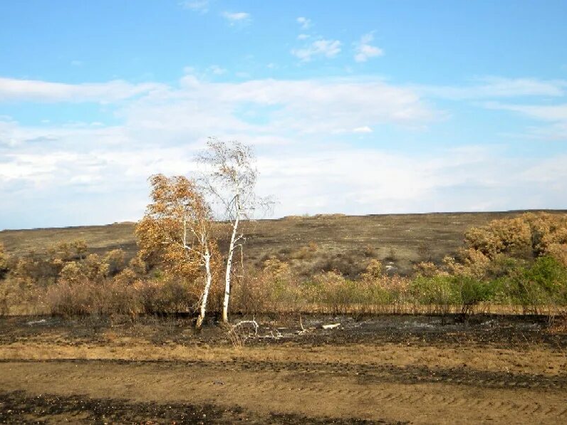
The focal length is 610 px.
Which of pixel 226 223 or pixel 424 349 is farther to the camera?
pixel 226 223

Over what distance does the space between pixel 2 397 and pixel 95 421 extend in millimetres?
3526

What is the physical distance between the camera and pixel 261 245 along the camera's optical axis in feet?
201

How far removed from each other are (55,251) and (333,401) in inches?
2034

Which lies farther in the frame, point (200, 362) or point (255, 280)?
point (255, 280)

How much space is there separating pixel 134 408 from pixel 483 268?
32.8 m

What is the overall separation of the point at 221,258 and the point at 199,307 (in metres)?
3.07

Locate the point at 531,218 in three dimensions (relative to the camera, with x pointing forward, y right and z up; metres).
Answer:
(51.03, 20.56, -0.48)

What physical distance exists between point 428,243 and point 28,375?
47.5 metres

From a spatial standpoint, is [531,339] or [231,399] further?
[531,339]

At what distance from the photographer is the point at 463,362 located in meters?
15.9

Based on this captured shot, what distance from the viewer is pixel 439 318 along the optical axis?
90.6 ft

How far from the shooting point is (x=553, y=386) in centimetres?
1261

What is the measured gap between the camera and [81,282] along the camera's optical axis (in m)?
34.9

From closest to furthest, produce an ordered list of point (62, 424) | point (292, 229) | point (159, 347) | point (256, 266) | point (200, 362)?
point (62, 424)
point (200, 362)
point (159, 347)
point (256, 266)
point (292, 229)

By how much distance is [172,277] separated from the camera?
31.8m

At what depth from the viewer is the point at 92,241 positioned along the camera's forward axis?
7362 cm

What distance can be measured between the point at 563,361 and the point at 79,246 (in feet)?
166

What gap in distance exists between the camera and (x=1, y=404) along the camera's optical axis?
1330cm

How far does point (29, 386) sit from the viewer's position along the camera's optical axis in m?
14.9

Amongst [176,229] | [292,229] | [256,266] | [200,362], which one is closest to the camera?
[200,362]

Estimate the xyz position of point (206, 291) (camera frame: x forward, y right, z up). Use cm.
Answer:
(2744, -342, -353)

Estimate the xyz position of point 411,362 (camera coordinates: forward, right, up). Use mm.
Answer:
(16297, 3391, -3988)
